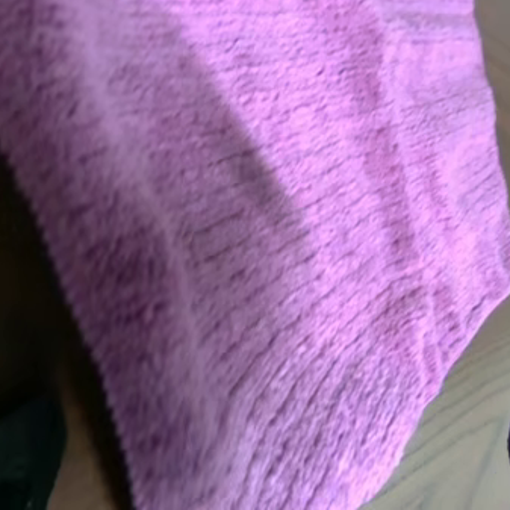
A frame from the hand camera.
Before approaching the purple cloth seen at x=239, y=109, the arm must first move 1.2 cm to the left and 4.3 cm up.
Looking through the camera, the purple cloth is about 14.2 cm away.
